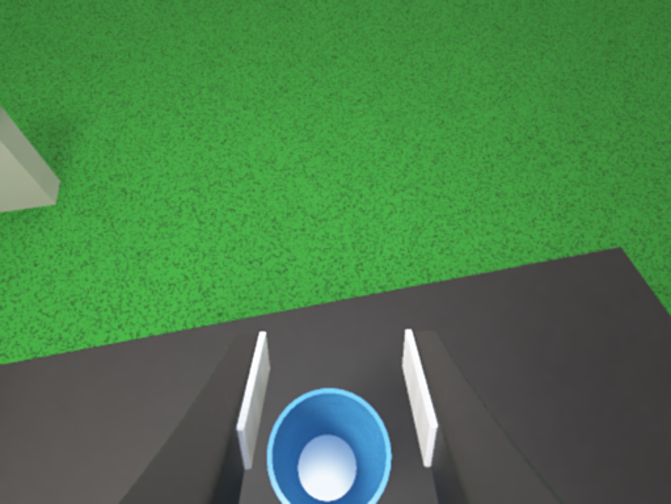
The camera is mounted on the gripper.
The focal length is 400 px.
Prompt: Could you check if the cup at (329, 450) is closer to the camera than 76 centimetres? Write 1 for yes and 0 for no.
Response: 1

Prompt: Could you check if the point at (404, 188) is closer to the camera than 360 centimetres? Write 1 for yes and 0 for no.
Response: 1

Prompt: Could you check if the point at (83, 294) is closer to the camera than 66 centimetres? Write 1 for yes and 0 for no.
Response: 0

